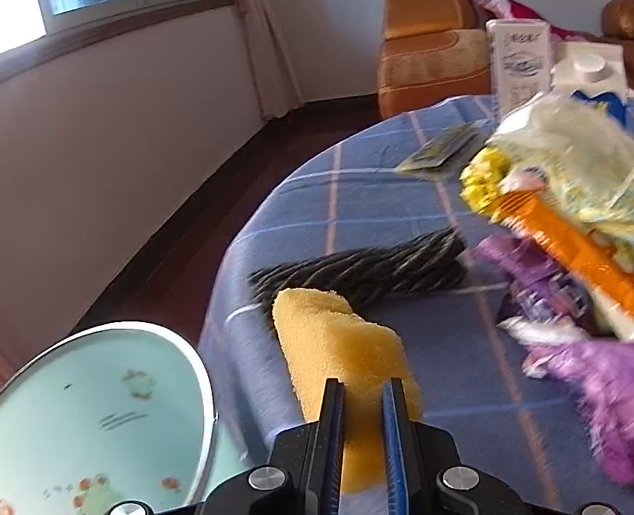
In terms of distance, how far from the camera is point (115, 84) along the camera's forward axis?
143.8 cm

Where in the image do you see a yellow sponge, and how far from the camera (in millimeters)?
[343, 346], 133 millimeters

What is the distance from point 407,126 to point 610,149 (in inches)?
13.18

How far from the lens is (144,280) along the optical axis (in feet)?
5.199

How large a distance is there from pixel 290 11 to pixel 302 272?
2.644 metres

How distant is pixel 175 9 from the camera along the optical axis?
1729 millimetres

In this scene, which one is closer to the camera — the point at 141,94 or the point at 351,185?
the point at 351,185

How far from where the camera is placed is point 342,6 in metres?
2.353

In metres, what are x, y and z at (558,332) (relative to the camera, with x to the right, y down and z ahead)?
(0.103, 0.032, 0.172)

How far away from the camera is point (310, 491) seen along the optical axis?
3.01 inches

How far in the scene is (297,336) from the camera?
0.487 feet

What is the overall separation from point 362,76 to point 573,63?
95.73 inches

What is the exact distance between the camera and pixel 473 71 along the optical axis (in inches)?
43.04

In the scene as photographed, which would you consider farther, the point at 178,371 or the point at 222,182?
the point at 222,182

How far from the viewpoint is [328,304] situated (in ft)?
0.550

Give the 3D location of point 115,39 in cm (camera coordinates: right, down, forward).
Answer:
(-75.6, -80.2, 140.7)

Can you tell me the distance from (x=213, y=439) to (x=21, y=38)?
1465mm

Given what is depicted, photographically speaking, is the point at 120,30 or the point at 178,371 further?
the point at 120,30
